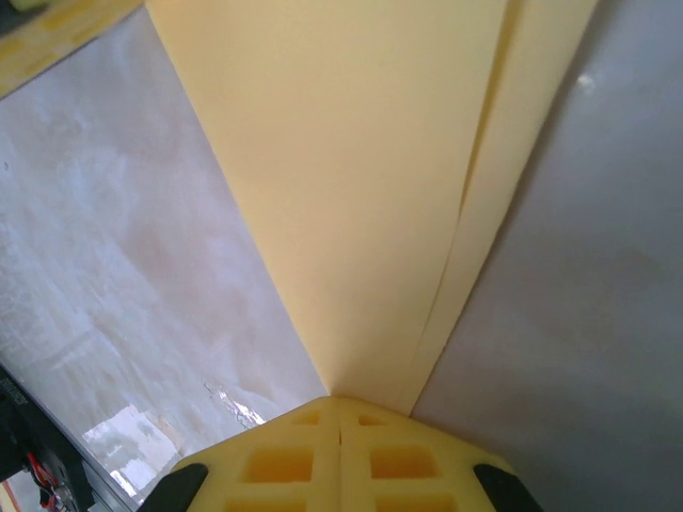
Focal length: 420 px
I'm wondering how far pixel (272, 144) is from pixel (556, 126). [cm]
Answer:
Approximately 4.7 centimeters.
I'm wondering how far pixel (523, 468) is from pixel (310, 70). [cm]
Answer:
Approximately 7.2 centimeters.
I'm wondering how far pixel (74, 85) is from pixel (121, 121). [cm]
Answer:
Approximately 2.4 centimeters.
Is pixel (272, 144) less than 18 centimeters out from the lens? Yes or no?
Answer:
yes
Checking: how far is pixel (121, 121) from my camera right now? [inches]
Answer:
Around 4.2 inches.
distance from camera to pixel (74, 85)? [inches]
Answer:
Its depth is about 4.6 inches.
